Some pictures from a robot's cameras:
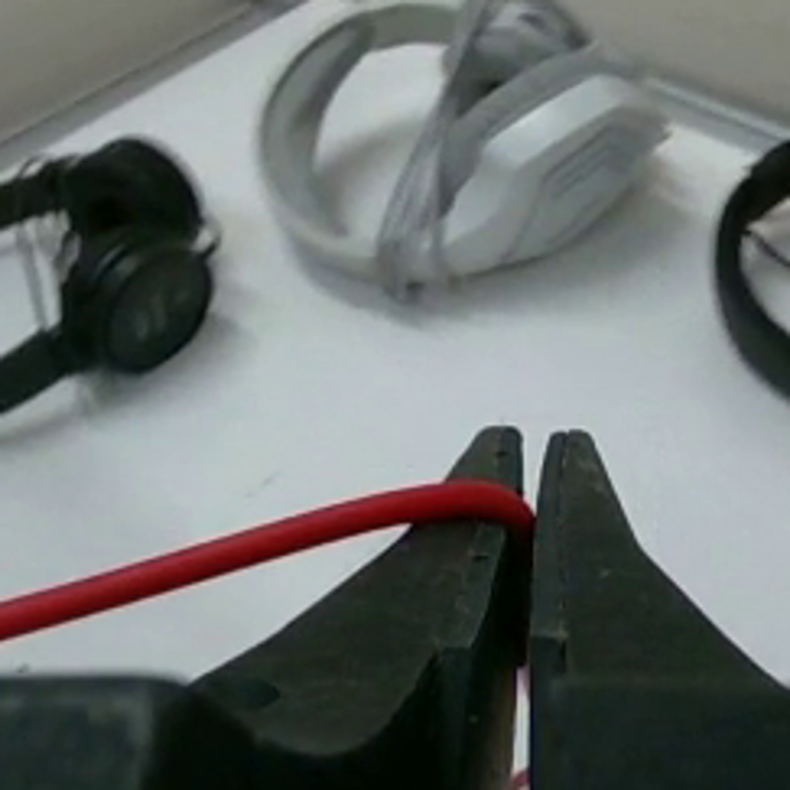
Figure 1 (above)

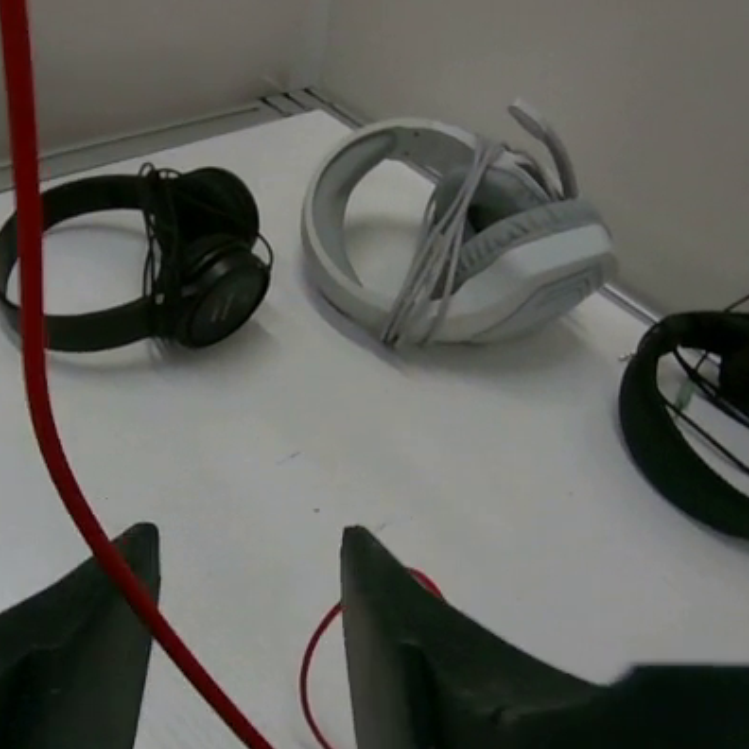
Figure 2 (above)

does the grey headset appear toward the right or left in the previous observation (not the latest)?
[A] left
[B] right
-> [B] right
